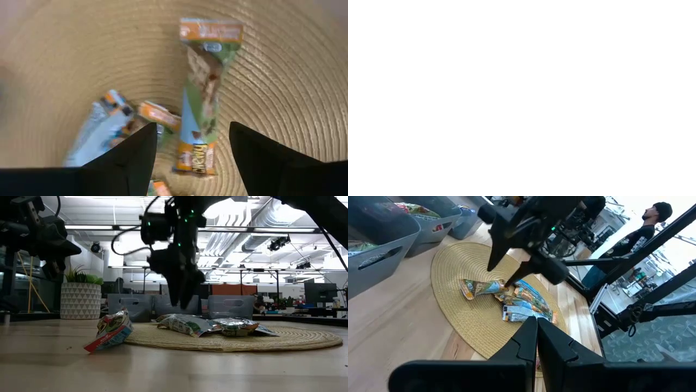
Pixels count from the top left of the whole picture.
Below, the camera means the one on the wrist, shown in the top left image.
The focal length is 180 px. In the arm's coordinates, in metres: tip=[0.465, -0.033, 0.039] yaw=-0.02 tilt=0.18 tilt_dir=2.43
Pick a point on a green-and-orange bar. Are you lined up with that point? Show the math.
Green-and-orange bar: pixel (201, 95)
Where the gripper would land: (194, 113)
Offset right in the image ≈ 0.005 m
Offset up in the image ≈ 0.014 m
Image right, in the arm's axes = (cos(yaw), sin(yaw)) = (cos(-0.02), sin(-0.02)) = (1.000, -0.020)
Image up, in the arm's axes = (-sin(yaw), cos(yaw)) = (0.020, 1.000)
Move = offset right × image right + offset up × image up = 0.005 × (1.000, -0.020) + 0.014 × (0.020, 1.000) = (0.005, 0.014) m
New position = tip + move = (0.465, -0.033) + (0.005, 0.014) = (0.470, -0.019) m
Distance to move = √(0.005² + 0.014²) = 0.015 m
Lined up (within 0.02 m)? 0.015 < 0.02, so yes
